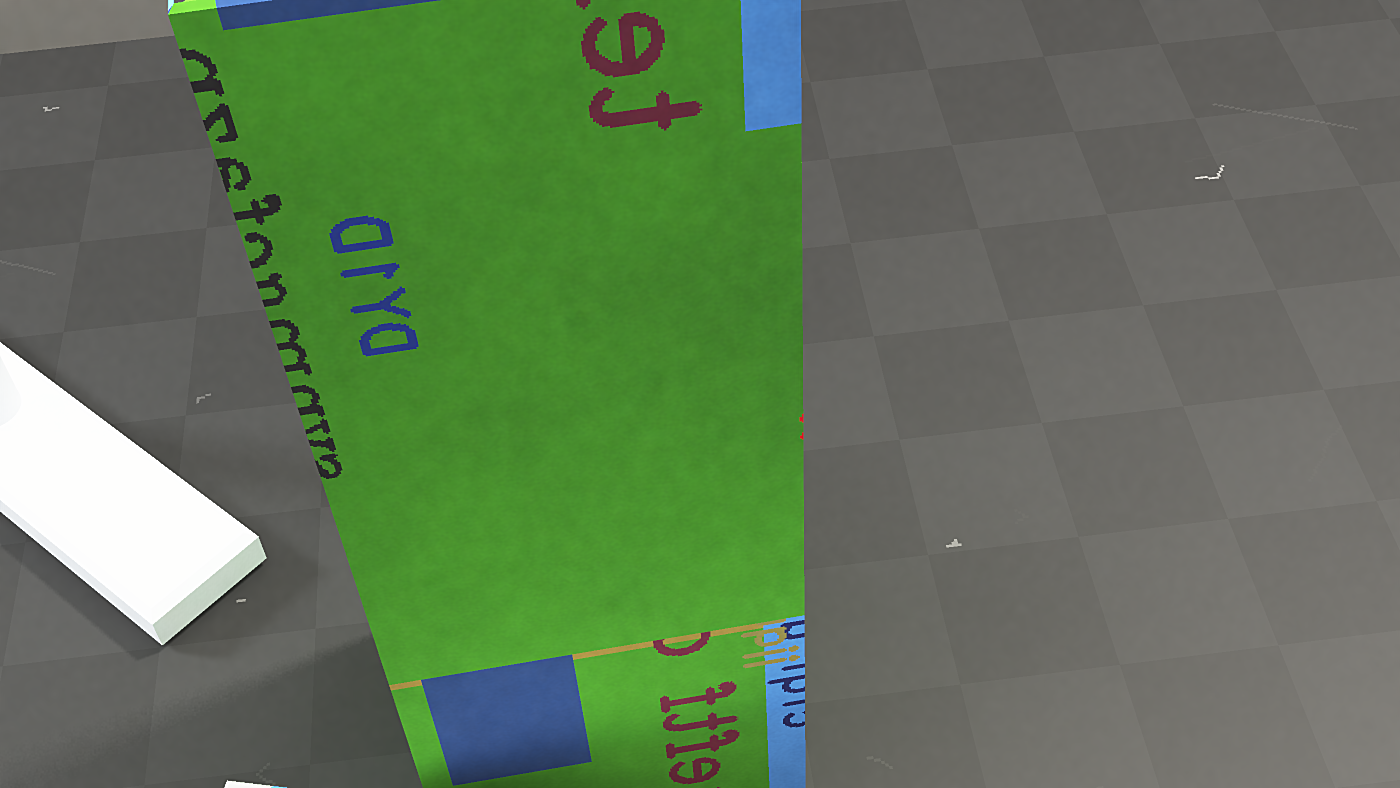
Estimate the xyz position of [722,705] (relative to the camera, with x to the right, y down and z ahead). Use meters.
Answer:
(0.004, 0.056, 0.318)

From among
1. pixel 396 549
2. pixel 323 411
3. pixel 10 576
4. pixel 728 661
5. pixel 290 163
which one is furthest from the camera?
pixel 10 576

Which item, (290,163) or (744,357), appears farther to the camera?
(744,357)

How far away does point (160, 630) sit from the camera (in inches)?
15.06

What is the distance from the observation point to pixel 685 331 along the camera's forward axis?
0.245 meters

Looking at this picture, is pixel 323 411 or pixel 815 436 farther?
pixel 815 436

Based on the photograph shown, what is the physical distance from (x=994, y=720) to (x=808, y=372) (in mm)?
105

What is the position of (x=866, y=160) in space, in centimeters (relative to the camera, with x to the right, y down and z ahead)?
(4.6, -6.4, 48.4)

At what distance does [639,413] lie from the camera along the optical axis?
0.840 ft

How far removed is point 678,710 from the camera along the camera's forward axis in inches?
12.48

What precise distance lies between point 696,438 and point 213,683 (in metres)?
0.167

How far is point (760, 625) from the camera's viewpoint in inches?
11.87

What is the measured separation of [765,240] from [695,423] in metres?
0.036

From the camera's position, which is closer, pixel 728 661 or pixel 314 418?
pixel 314 418

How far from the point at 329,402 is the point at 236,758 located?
15.2 cm

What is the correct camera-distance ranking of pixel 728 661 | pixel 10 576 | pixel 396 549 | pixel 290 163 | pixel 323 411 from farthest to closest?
pixel 10 576, pixel 728 661, pixel 396 549, pixel 323 411, pixel 290 163

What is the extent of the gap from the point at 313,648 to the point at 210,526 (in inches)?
1.46

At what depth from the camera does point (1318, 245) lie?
1.489 ft

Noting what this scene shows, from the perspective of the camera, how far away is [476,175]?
0.717ft

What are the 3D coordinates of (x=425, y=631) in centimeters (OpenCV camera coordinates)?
(-4.5, 3.9, 28.7)

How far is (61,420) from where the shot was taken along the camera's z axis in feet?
1.370

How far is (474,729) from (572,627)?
3.3cm

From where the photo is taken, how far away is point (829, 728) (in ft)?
1.200
